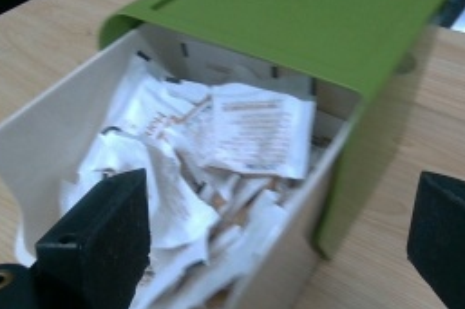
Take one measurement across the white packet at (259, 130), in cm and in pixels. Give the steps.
True span ≈ 4.0 cm
Opposite edges: (254, 172), (264, 91)
Apparent span = √((264 - 254)² + (172 - 91)²) = 82 px
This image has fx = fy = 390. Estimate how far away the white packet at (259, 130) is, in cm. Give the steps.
Depth = focal length · true span / apparent span = 390 · 4.0 / 82 = 19.0 cm
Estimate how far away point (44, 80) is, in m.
0.391
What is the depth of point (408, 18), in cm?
19.1
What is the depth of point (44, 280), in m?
0.068
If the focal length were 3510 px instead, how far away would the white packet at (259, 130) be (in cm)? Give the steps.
Depth = focal length · true span / apparent span = 3510 · 4.0 / 82 = 171.2 cm
